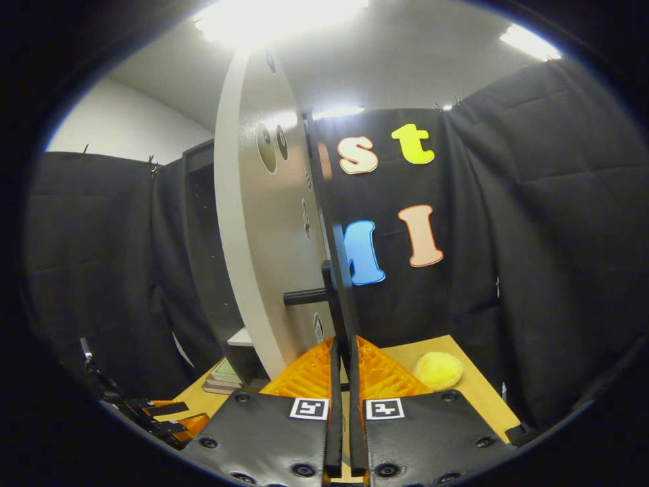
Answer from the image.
Does the camera see pixel (291, 375) from a shorter distance than pixel (353, 216)? Answer in JSON. -> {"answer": true}
Does the camera see pixel (511, 180) from a shorter distance than pixel (362, 168)? Answer in JSON. -> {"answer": true}
Does the camera see pixel (388, 226) from a shorter distance than pixel (355, 345)? Answer in JSON. -> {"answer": false}
Find the distance between pixel (182, 364) and the camera. [m] Answer in JSON. -> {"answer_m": 0.707}
How much distance lies between pixel (353, 216) and pixel (511, 180), point to point in m? Answer in JSON. -> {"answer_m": 0.718}
how far pixel (355, 345) from pixel (388, 226)
[m] Answer in JSON. -> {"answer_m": 0.860}
How far off is pixel (182, 364) from pixel (291, 375) in m? Answer in JSON. -> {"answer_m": 1.079}
